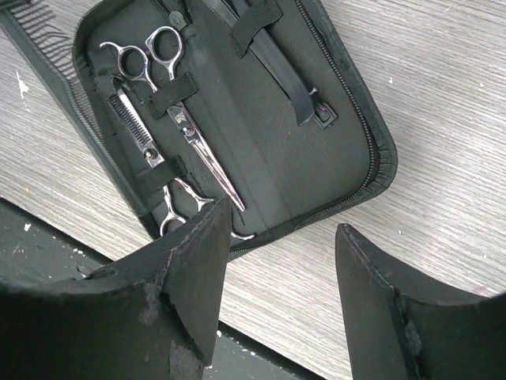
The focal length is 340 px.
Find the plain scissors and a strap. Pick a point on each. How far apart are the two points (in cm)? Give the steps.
Plain scissors: pixel (178, 112), depth ≈ 25.8 cm
Strap: pixel (179, 87), depth ≈ 25.2 cm
Offset in the image plane ≈ 1.8 cm
Depth offset = 25.8 - 25.2 = 0.6 cm
Distance = √(offset in the image plane² + depth offset²) = √(1.8² + 0.6²) = 1.9 cm
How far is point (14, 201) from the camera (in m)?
0.301
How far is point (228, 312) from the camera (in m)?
0.267
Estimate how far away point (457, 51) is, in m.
0.218
